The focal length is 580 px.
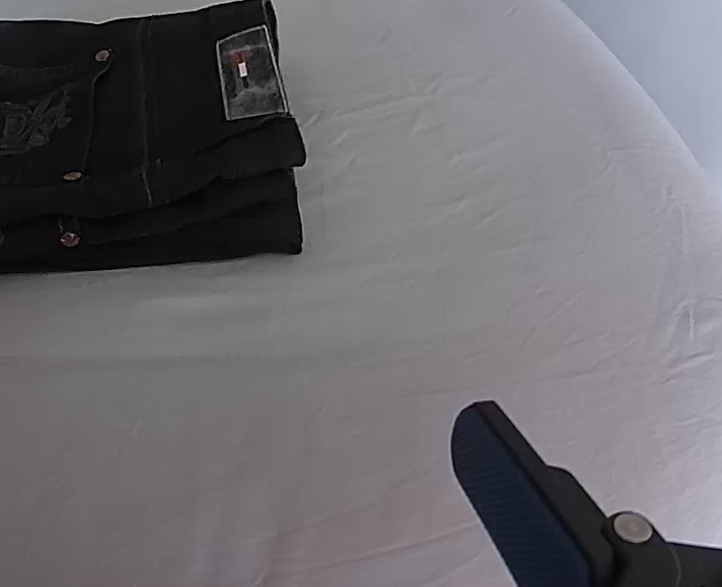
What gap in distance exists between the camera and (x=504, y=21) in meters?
0.475

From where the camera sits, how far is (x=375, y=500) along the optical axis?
0.700ft

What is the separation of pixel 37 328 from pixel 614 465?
0.267m

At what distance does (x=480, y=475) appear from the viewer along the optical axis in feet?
0.364

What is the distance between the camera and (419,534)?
0.208 metres

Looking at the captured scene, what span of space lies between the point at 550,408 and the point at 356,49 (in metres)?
0.302

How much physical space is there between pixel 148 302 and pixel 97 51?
0.620ft

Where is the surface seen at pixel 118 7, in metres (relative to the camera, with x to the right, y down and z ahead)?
(-0.208, -0.259, 0.439)

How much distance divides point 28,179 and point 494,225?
0.249m

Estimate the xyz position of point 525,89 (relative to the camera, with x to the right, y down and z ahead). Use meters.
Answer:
(0.130, -0.147, 0.404)

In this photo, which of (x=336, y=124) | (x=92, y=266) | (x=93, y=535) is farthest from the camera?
(x=336, y=124)

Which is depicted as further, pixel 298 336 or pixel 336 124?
pixel 336 124

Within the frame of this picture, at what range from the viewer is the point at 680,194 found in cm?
35.5

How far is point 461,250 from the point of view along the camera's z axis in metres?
0.297

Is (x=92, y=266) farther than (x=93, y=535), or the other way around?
(x=92, y=266)

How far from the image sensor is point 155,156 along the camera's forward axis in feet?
0.902

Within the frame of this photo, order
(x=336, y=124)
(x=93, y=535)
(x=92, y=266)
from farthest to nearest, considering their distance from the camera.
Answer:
(x=336, y=124) > (x=92, y=266) > (x=93, y=535)

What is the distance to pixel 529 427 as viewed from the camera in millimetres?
240

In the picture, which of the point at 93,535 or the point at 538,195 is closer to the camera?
the point at 93,535

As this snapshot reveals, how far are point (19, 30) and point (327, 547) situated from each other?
1.262ft

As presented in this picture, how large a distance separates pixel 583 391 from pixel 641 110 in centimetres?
27.5

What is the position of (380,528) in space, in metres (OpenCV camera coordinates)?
(0.011, 0.088, 0.207)

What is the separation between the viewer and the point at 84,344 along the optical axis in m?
0.231
